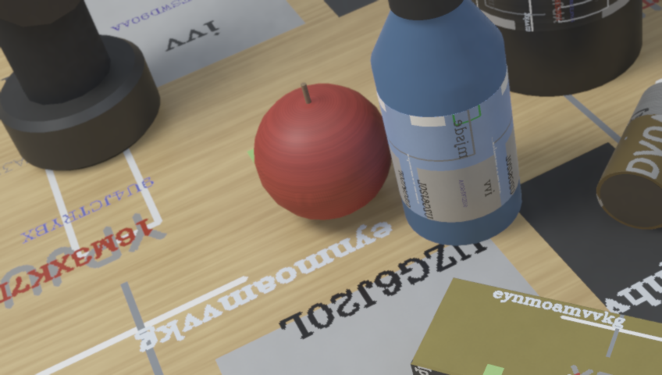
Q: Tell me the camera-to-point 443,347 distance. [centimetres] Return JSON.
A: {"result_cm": 35.4}
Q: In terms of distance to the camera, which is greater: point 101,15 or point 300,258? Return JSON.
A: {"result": "point 101,15"}
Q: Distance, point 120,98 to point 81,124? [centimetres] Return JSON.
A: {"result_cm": 2.4}
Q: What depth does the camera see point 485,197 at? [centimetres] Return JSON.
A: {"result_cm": 42.0}
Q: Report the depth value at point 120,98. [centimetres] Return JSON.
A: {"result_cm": 52.1}
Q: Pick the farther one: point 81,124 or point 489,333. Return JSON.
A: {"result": "point 81,124"}
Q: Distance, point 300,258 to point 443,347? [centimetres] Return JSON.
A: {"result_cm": 11.5}
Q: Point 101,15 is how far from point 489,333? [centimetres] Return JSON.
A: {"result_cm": 40.1}
